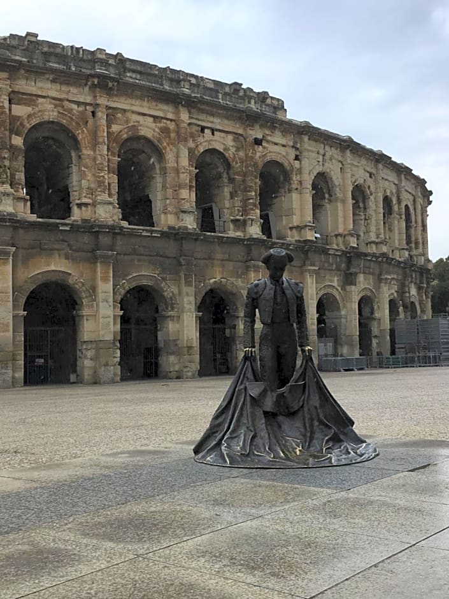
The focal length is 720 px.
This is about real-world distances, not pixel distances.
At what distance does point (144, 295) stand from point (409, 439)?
20513mm

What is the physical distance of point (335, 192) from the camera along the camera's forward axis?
31297 millimetres

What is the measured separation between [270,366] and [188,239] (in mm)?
17559

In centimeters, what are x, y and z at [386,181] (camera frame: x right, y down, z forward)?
(804, -584, 3572)

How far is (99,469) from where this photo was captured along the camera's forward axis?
22.6 feet

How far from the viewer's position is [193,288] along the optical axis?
25234mm

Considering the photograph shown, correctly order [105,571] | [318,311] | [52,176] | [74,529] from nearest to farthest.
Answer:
[105,571] < [74,529] < [52,176] < [318,311]

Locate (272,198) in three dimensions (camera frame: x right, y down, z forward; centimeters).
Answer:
(201, -420, 2992)

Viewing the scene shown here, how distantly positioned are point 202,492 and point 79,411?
8.26 meters

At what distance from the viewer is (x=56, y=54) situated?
76.3ft

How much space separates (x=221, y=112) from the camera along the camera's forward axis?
2677 cm

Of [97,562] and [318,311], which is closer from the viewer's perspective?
[97,562]

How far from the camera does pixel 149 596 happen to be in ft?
11.0

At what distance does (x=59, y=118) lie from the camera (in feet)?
75.4

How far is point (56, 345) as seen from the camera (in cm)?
2602

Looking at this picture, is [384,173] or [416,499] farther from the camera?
[384,173]

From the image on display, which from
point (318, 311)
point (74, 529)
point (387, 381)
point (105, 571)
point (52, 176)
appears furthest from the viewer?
point (318, 311)

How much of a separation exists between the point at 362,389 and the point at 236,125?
43.2 ft

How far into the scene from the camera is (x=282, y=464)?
6.62 meters

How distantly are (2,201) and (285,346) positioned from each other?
15.7 meters

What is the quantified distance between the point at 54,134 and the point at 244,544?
21236mm

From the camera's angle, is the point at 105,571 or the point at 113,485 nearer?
the point at 105,571

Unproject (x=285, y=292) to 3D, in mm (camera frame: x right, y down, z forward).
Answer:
(664, -73, 7895)
